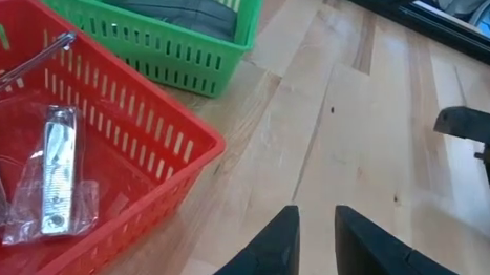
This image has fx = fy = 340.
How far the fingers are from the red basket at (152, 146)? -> 121 millimeters
